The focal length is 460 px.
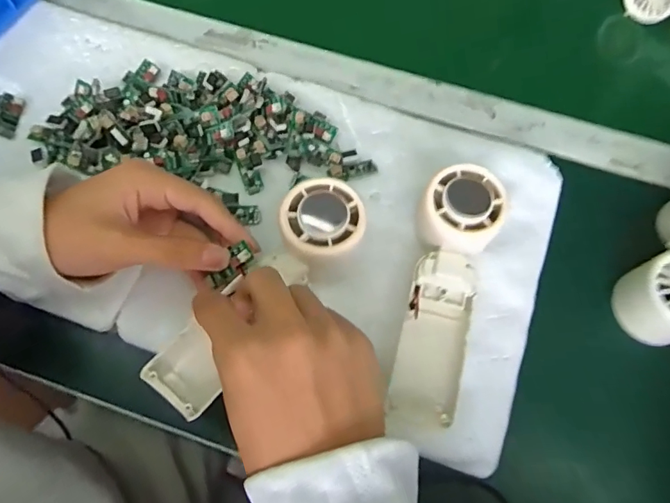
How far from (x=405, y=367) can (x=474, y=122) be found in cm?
22.9

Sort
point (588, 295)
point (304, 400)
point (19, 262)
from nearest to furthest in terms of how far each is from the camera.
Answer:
point (304, 400) → point (19, 262) → point (588, 295)

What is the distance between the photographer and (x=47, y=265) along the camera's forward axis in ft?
0.916

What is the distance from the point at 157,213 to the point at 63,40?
23.5cm

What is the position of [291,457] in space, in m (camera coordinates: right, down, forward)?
(-0.018, 0.089, 0.199)

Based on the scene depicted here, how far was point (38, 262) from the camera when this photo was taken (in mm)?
276

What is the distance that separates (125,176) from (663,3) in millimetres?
496

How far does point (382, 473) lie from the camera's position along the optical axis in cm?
20.2

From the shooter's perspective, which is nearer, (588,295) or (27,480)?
(27,480)

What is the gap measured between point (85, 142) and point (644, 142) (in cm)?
45.2

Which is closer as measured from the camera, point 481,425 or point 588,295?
point 481,425

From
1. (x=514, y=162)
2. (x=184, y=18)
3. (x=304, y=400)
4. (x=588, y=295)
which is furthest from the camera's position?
(x=588, y=295)

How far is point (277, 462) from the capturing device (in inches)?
7.89

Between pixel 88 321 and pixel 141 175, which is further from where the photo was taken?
pixel 88 321

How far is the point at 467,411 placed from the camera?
290mm

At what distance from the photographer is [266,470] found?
20.3 cm

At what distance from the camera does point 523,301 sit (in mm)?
314

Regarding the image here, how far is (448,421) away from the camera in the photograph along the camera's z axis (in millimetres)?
267

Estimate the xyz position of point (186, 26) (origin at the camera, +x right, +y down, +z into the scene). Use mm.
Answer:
(-138, -211, 439)

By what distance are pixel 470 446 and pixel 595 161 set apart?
25.6 centimetres

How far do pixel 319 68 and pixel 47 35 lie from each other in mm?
244

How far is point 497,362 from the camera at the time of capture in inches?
11.88

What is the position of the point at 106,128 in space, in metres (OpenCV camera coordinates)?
(-0.169, -0.091, 0.351)
